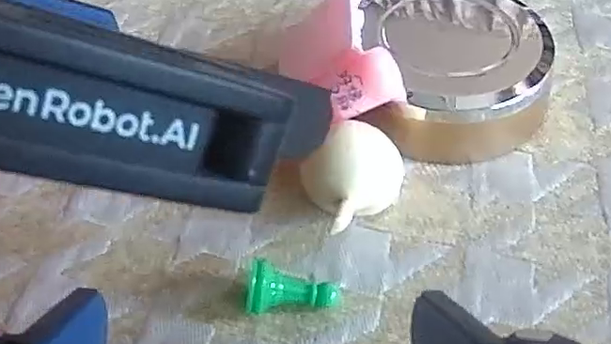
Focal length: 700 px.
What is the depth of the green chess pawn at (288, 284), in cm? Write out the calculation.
True size ≈ 2.3 cm
Edges: (243, 288), (325, 281)
Size in pixels = √((325 − 243)² + (288 − 281)²) = 82 px
Distance = focal length × true size / size in pixels = 700 × 2.3 / 82 = 19.6 cm
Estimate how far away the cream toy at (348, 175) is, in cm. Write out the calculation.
True size ≈ 3.0 cm
Edges: (312, 202), (393, 143)
Size in pixels = √((393 − 312)² + (202 − 143)²) = 100 px
Distance = focal length × true size / size in pixels = 700 × 3.0 / 100 = 21.0 cm
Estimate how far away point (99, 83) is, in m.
0.09
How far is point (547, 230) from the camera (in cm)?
20.0
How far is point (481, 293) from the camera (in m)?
0.19
